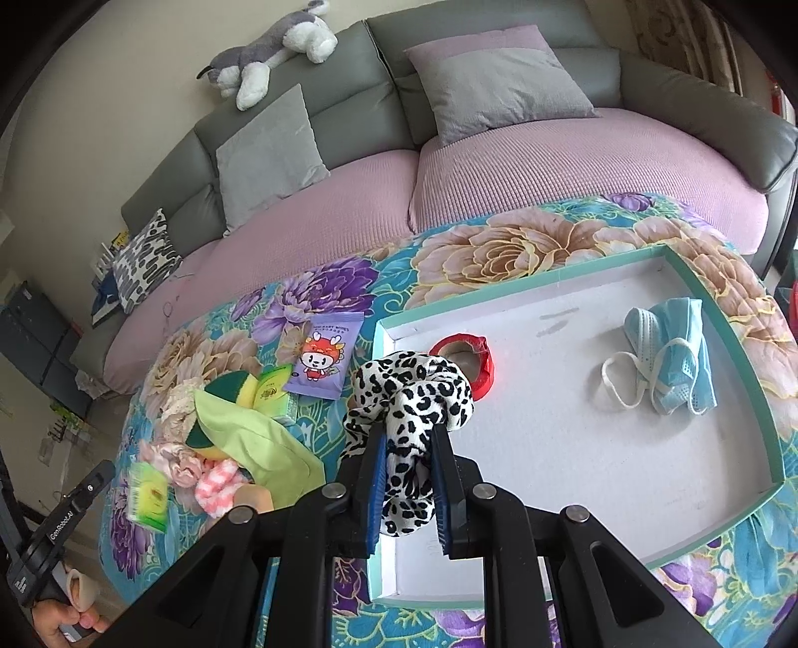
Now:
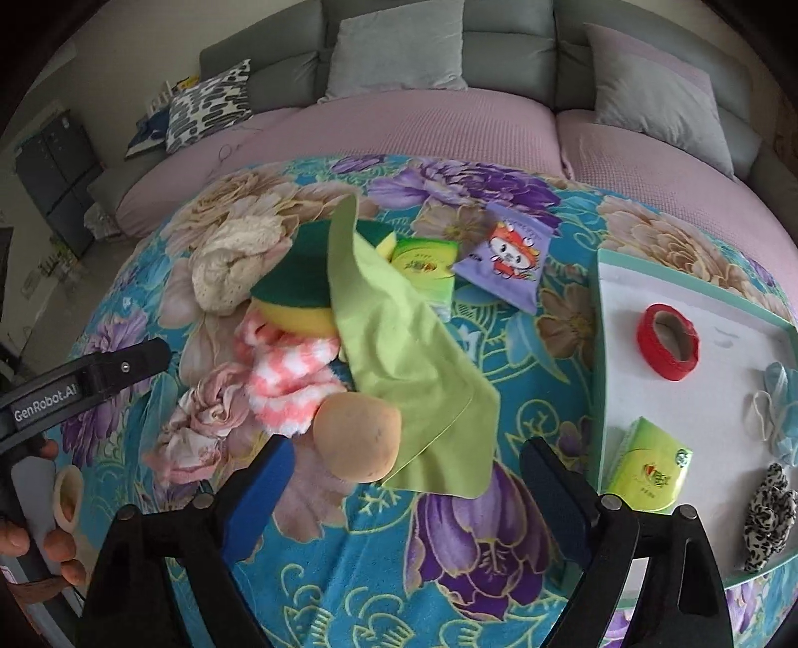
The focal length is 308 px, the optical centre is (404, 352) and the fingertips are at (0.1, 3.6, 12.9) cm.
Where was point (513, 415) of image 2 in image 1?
[334, 474]
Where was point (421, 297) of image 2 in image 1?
[268, 417]
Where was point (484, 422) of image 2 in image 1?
[317, 484]
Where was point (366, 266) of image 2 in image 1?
[220, 416]
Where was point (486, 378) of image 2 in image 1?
[315, 456]
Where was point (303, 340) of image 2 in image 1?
[217, 463]
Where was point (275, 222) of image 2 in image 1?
[197, 385]
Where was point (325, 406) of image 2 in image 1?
[235, 495]
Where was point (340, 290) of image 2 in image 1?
[211, 435]
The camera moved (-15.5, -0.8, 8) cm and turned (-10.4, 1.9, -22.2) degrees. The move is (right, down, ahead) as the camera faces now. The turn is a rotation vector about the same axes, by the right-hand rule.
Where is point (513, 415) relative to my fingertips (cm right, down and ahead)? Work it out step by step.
In image 1: (334, 474)
Lens distortion: too large to triangulate
Depth ≈ 16.7 cm
Right of the camera ≈ 6.3 cm
Down from the camera ≈ 3.6 cm
Offset = (right, down, depth) - fingertips = (6.3, 3.6, 16.7) - (0.1, 3.6, 12.9) = (6.2, 0.0, 3.8) cm
Between the fingers? no
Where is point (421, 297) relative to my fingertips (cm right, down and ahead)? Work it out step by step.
In image 1: (268, 417)
Lens distortion: too large to triangulate
Depth ≈ 18.7 cm
Right of the camera = (x - centre x) · depth / focal length = (421 - 404) · 18.7 / 308 = 1.0 cm
Down from the camera = (y - centre y) · depth / focal length = (297 - 352) · 18.7 / 308 = -3.3 cm
Offset = (right, down, depth) - fingertips = (1.0, -3.3, 18.7) - (0.1, 3.6, 12.9) = (0.9, -6.9, 5.8) cm
Between the fingers? no
